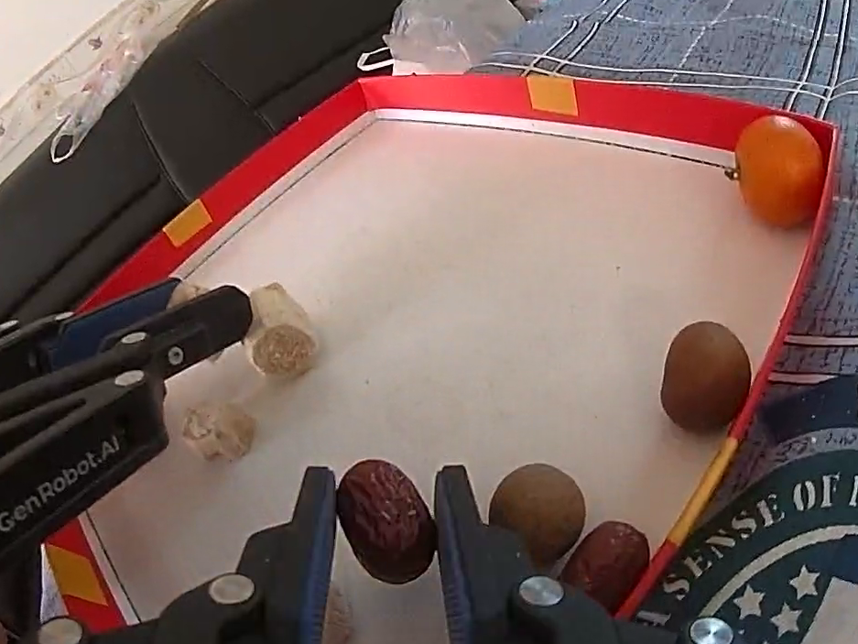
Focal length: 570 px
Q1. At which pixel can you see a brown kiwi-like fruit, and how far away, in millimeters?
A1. x=707, y=375, 112 mm

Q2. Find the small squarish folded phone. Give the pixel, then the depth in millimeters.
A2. not in frame

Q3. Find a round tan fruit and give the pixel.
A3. x=539, y=505

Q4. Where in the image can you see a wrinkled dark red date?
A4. x=386, y=533

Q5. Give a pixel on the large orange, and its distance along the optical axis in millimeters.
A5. x=776, y=169, 131 mm

